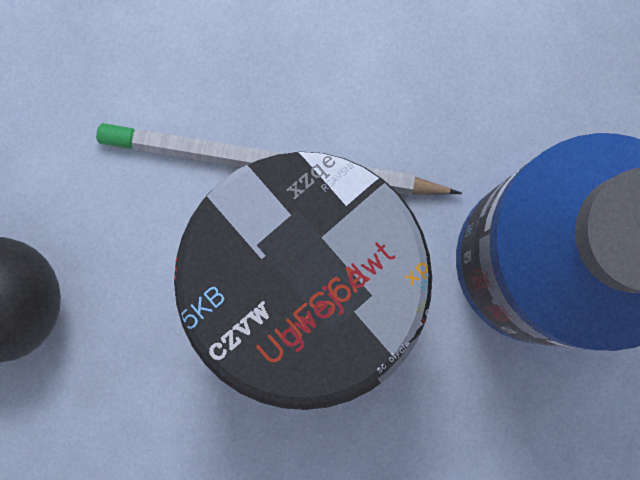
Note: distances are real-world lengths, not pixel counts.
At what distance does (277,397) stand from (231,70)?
150 mm

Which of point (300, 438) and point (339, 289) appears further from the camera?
point (300, 438)

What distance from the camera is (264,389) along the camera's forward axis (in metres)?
0.29

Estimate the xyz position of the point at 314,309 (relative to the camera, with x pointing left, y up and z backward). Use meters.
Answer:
(0.001, -0.019, -0.291)

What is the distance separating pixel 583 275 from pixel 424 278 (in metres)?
0.04

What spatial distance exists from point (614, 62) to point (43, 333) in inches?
8.83

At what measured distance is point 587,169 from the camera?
0.28 m

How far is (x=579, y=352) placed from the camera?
0.39 m

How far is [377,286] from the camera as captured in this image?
29.1 centimetres

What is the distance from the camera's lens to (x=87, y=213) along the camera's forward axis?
39.2cm

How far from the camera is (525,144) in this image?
0.39 meters

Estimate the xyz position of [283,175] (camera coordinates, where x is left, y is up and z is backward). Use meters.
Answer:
(0.010, 0.017, -0.293)

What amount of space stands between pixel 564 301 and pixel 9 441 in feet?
0.69

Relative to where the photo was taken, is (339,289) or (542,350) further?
(542,350)

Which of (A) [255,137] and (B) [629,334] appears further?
(A) [255,137]

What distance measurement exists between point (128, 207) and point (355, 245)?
0.420 ft

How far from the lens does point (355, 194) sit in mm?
293

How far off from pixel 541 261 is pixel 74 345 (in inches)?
7.14

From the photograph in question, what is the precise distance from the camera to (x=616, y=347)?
0.30 m

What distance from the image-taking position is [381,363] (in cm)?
28.9

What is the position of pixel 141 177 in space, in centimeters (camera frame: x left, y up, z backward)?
(6.5, 2.3, -39.3)
